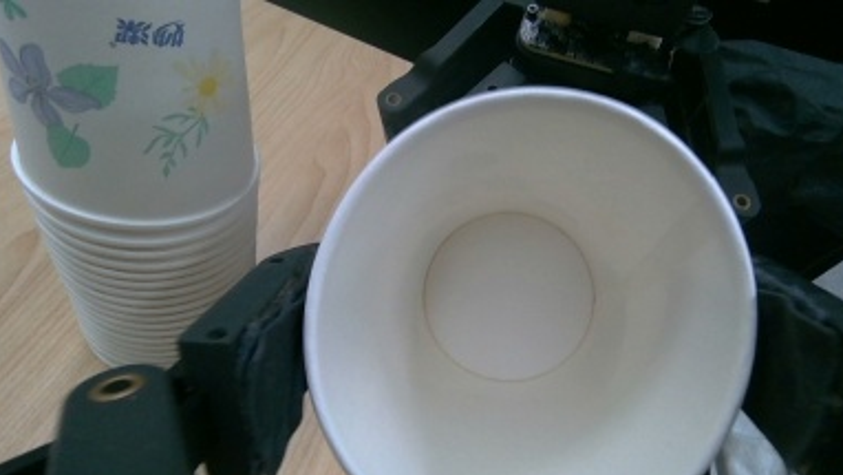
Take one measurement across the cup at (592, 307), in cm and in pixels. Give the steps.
True size ~ 7.3 cm
Edges: (307, 307), (753, 307)
Apparent size = 753 - 307 = 446 px
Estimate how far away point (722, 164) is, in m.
0.135
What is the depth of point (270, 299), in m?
0.079
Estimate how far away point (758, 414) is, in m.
0.083
